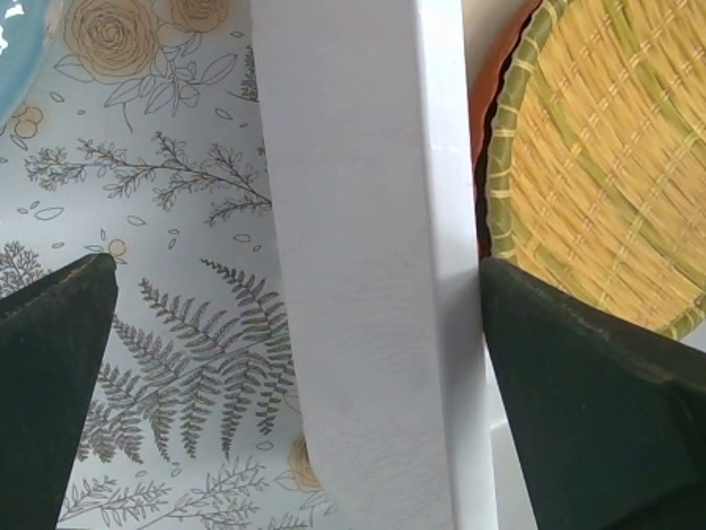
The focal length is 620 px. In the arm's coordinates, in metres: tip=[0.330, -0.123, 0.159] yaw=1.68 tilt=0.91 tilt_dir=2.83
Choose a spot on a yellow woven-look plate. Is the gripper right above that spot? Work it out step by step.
Yellow woven-look plate: at (639, 131)
Going straight down, the gripper lands at: (149, 216)
Gap right in the picture: about 0.178 m
Gap up in the picture: about 0.039 m
Picture right, in the arm's axes = (cos(yaw), sin(yaw)) = (cos(1.68), sin(1.68)) = (-0.109, 0.994)
Picture up, in the arm's axes = (-sin(yaw), cos(yaw)) = (-0.994, -0.109)
Move = gap right * picture right + gap up * picture up = 0.178 * (-0.109, 0.994) + 0.039 * (-0.994, -0.109) = (-0.058, 0.173) m
Target = tip + move = (0.330, -0.123) + (-0.058, 0.173) = (0.272, 0.050) m
Distance to move = sqrt((-0.058)^2 + 0.173^2) = 0.182 m
Lined up (within 0.02 m)? 0.182 >= 0.02, so no
